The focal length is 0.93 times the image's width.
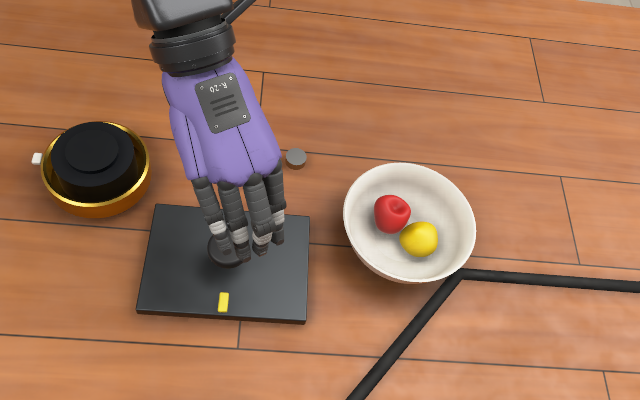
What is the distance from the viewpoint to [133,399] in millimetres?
593

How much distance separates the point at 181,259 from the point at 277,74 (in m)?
0.310

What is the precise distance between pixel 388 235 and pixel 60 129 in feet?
1.389

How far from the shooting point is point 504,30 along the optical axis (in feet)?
3.091

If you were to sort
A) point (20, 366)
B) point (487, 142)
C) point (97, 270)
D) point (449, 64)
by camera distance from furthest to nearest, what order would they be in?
point (449, 64)
point (487, 142)
point (97, 270)
point (20, 366)

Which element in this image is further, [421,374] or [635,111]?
[635,111]

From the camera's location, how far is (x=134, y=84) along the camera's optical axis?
79.2 centimetres

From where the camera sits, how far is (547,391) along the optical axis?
653 millimetres

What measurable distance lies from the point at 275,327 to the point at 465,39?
0.542 m

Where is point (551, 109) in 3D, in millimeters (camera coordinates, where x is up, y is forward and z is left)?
(131, 869, -335)

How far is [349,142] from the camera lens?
2.591 feet

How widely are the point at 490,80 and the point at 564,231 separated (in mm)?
254

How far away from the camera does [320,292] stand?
677 mm

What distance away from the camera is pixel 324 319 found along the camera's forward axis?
66.1cm

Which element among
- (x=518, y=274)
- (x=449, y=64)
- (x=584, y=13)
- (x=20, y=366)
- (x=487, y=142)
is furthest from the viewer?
(x=584, y=13)

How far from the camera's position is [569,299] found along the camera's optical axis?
2.343 feet

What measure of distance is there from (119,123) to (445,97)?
1.459 ft

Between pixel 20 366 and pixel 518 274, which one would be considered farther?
pixel 518 274

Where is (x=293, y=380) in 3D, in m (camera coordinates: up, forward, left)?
(-0.187, 0.623, 0.027)

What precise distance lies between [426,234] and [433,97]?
9.78 inches

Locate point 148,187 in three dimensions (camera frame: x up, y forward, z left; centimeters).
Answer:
(1.5, 71.6, 20.5)

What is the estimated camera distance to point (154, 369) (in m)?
0.610

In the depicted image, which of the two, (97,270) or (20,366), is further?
(97,270)
